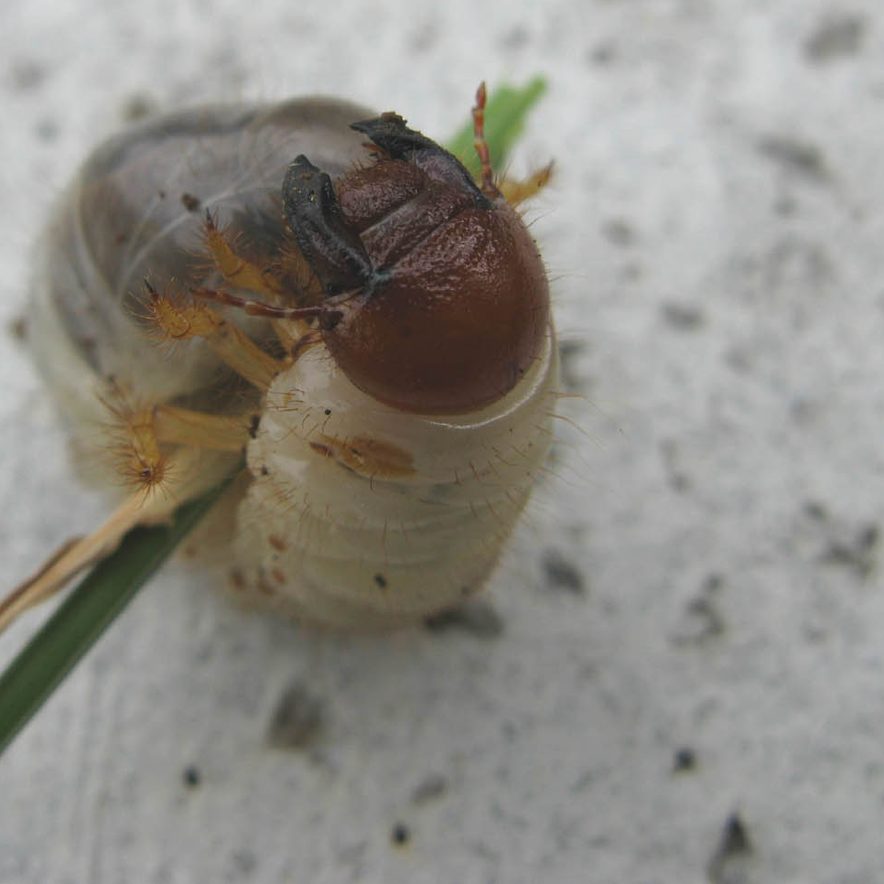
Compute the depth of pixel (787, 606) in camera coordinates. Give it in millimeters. 61 millimeters
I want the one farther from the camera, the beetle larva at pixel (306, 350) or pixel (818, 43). pixel (818, 43)
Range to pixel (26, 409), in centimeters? 6.6 centimeters
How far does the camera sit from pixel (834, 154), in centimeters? 6.8 centimeters
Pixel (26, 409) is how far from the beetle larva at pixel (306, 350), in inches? 0.8 inches
